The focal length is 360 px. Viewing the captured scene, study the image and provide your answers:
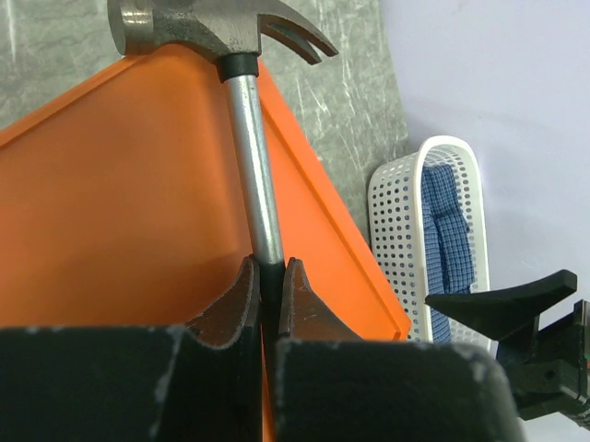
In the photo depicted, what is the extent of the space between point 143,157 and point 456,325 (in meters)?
0.61

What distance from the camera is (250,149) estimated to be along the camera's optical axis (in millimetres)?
128

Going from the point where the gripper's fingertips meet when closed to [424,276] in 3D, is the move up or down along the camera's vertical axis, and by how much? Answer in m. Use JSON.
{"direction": "down", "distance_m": 0.044}

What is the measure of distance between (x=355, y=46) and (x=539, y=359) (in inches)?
16.60

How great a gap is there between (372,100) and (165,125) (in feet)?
1.45

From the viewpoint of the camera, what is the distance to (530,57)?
0.48 m

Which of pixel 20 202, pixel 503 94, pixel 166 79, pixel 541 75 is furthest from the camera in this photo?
pixel 503 94

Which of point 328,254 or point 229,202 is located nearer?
point 229,202

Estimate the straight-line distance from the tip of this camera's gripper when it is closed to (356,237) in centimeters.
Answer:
7.7

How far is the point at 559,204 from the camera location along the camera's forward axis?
0.53 meters

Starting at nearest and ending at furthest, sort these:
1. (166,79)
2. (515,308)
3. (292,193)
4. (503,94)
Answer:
(166,79) → (292,193) → (515,308) → (503,94)

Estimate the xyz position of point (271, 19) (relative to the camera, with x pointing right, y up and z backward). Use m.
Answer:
(-0.008, 0.078, -0.137)

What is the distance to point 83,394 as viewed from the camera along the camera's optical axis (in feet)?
0.10

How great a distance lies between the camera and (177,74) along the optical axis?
13.0 centimetres

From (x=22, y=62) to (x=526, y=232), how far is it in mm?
652

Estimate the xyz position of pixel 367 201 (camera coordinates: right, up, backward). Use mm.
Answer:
(100, 30, -492)

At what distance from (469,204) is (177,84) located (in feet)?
1.86

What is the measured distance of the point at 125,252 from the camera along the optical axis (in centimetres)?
12.0

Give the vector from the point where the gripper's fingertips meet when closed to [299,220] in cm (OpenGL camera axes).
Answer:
(0.9, 1.9, -3.2)

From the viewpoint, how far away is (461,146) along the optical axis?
0.52 meters

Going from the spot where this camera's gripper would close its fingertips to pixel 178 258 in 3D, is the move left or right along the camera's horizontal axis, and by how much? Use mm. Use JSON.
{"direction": "left", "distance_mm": 37}

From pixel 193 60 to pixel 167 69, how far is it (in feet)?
0.04

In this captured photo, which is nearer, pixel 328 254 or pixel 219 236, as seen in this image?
pixel 219 236

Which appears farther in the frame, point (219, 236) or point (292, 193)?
point (292, 193)

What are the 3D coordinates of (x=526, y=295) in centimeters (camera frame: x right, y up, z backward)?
(19.3, -6.0, -29.6)

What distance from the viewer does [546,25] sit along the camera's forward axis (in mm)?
459

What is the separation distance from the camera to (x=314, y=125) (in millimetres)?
419
